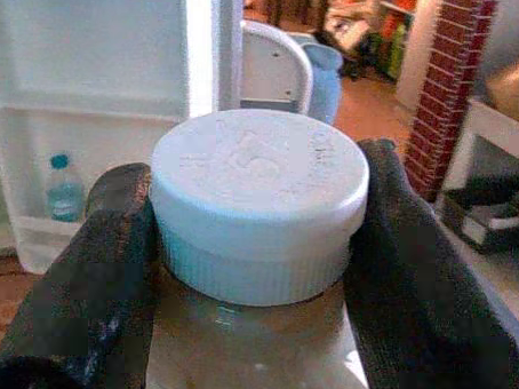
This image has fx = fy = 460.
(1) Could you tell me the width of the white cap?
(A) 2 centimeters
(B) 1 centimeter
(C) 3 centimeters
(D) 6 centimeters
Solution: C
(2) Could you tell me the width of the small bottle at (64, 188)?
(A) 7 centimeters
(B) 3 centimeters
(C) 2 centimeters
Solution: A
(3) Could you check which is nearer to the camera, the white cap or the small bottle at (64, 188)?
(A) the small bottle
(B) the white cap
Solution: B
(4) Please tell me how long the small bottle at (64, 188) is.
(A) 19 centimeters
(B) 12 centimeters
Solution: B
